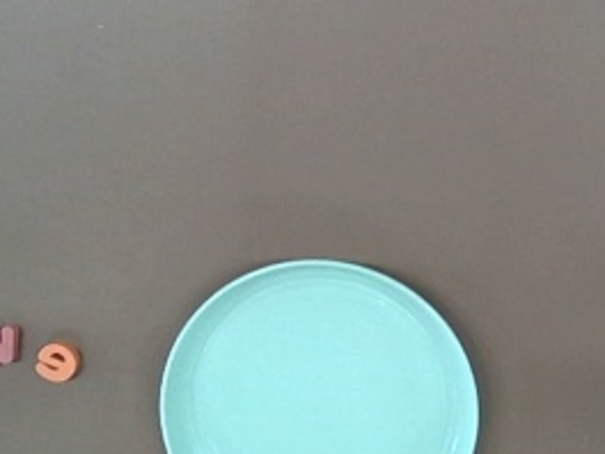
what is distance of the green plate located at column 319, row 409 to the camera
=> 0.575 m
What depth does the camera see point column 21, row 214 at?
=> 0.585 m
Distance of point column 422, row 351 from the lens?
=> 0.554 m
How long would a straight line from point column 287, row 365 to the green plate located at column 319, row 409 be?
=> 0.035 m
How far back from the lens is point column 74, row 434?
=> 0.609 m
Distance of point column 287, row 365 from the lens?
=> 0.572 m
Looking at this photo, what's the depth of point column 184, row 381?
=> 0.572 m
